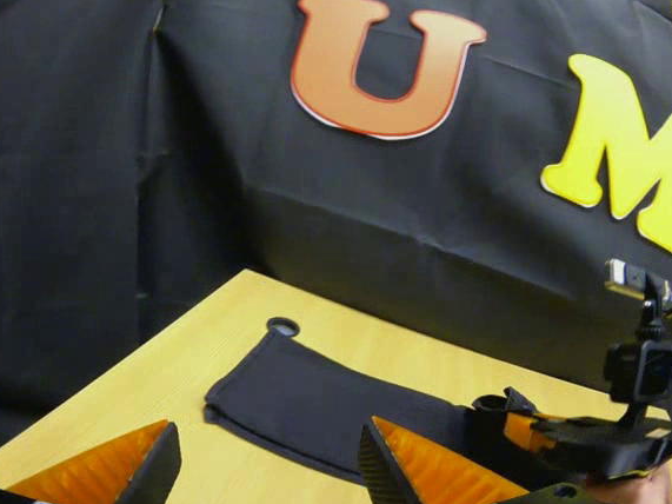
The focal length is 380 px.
Prompt: is point (134, 143) behind the point @ (303, 402) depth-wise
Response: Yes

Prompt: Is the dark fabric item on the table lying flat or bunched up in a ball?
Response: It is lying mostly flat on the table.

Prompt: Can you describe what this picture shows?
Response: A dark fabric item lies on a light wooden table between orange and black gripper fingers, with another gripper device at the right and a black backdrop behind carrying large colorful letters.

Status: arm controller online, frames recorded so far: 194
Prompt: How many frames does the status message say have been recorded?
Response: The status message says 194 frames have been recorded.

Prompt: Tell which is farther away: point (343, 349) or point (193, 198).
Response: Looks like point (193, 198).

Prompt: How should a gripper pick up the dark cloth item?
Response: Pinch an edge gently and lift slowly.

Prompt: Point (224, 30) is how far from the camera (mm)? No need to be exact.
Response: Roughly 526 millimeters from the viewpoint.

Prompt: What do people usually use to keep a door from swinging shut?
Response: A doorstop.

Prompt: How far away does point (448, 90) sit from the point where this was shot (mm)? No need to be exact.
Response: I'd say 519 millimeters.

